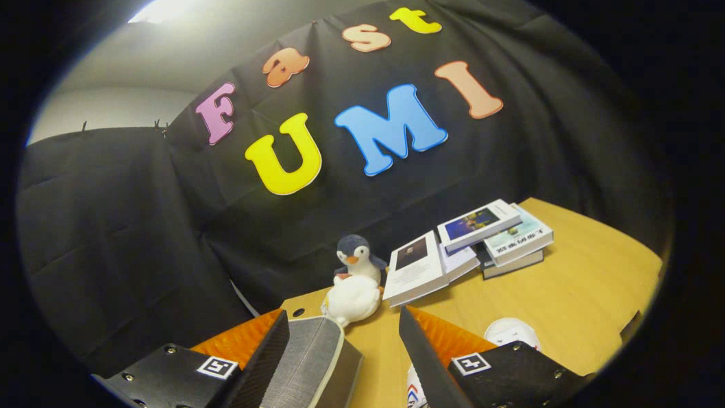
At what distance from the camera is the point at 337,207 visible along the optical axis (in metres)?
0.916

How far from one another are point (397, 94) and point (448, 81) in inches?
9.70

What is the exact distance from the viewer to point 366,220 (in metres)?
0.910

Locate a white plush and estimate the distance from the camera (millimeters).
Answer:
(353,301), 536 millimeters

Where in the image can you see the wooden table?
(584,290)

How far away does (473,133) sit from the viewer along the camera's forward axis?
804 mm

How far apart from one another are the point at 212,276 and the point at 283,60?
129.3 cm

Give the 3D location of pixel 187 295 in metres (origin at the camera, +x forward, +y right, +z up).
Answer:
(0.706, -0.791, -0.461)

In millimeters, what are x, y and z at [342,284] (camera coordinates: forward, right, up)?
(576, -51, -251)

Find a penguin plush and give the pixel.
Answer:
(359, 256)

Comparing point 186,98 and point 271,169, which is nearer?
point 271,169

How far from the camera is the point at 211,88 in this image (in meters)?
0.905

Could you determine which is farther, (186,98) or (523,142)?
(186,98)

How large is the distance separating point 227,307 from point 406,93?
54.99 inches

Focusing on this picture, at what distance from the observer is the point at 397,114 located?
0.835 meters

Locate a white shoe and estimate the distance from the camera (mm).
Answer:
[512,330], 258 mm

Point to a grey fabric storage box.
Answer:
[308,372]

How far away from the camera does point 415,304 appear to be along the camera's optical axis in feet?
1.678

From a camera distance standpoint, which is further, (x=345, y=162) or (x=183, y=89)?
(x=183, y=89)

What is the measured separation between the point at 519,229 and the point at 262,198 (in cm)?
98.8

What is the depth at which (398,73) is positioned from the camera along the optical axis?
80.2 centimetres

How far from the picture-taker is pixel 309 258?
0.957 meters
